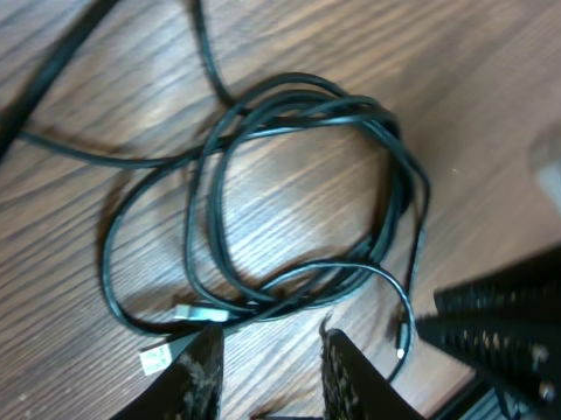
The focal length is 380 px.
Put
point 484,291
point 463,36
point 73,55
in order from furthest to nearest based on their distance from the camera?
1. point 463,36
2. point 484,291
3. point 73,55

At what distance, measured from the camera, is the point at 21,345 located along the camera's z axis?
17.7 centimetres

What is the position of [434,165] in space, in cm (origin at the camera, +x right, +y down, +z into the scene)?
(10.3, -3.0, 25.3)

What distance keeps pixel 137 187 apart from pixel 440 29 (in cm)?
19.0

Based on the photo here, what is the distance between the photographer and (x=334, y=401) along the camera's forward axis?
8.1 centimetres

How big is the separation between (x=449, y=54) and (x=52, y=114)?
0.709 ft

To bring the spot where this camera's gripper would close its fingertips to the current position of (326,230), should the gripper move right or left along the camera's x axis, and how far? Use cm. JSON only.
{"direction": "right", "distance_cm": 2.9}

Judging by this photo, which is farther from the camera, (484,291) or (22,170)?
(484,291)

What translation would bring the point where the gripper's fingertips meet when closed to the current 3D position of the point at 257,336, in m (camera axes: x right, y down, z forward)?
(-0.013, 0.045, 0.141)

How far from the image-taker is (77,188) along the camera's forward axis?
0.166 meters

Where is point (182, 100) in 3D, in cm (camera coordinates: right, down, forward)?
(-4.4, -5.0, 17.2)

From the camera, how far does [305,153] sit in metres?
0.209

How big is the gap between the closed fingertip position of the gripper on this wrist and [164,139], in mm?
116

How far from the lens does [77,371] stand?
193 millimetres

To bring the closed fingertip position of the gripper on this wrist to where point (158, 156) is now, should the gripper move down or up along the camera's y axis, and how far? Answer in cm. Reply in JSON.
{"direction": "up", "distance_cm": 5.9}

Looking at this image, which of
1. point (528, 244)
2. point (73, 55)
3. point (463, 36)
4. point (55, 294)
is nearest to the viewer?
point (73, 55)

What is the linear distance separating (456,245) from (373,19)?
0.588 feet

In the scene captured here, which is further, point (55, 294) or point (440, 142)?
point (440, 142)

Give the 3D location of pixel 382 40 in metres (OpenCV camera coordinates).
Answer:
(0.056, -0.092, 0.206)

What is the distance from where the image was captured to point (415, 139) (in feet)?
0.783

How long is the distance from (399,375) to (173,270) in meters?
0.220

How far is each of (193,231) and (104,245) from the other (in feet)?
0.139

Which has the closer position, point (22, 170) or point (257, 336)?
point (22, 170)

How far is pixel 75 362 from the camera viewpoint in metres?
0.191

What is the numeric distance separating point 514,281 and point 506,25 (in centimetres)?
16.4

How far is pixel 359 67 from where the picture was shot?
20.5 cm

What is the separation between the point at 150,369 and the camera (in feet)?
0.692
